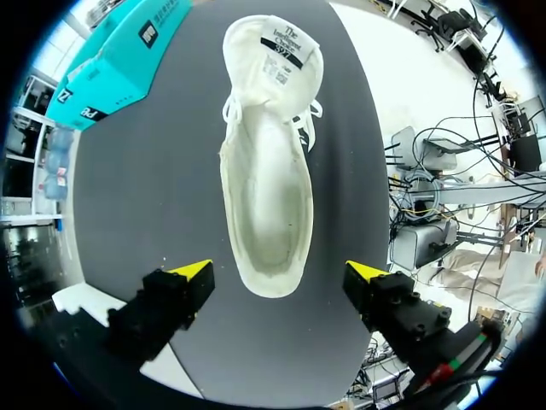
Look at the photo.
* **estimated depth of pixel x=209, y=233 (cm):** 23.3
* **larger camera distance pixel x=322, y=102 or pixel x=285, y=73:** pixel x=322, y=102
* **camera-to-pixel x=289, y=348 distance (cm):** 23.2
